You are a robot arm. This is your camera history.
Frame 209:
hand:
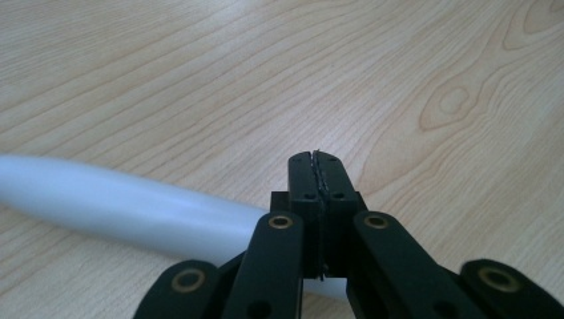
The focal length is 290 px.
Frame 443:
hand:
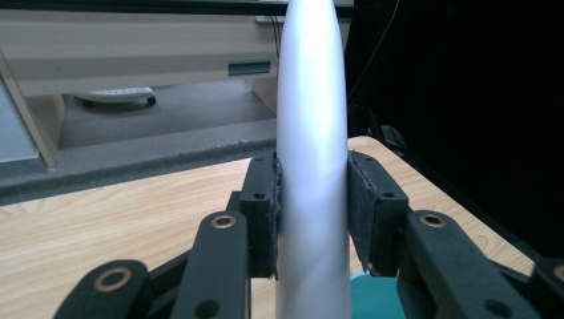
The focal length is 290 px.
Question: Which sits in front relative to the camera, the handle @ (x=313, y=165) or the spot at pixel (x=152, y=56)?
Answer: handle @ (x=313, y=165)

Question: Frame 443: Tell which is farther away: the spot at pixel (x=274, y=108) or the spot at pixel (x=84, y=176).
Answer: spot at pixel (x=274, y=108)

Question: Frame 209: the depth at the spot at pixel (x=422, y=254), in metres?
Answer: 0.060

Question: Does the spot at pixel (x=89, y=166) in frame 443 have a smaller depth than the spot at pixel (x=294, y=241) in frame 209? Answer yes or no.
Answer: no

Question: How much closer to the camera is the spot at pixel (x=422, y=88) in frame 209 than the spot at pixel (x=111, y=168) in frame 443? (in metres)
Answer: 1.114

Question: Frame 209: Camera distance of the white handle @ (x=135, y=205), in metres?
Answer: 0.108

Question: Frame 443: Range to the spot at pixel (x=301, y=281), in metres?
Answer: 0.090

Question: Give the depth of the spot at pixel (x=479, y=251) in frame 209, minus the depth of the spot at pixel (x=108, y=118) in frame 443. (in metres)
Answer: -1.471

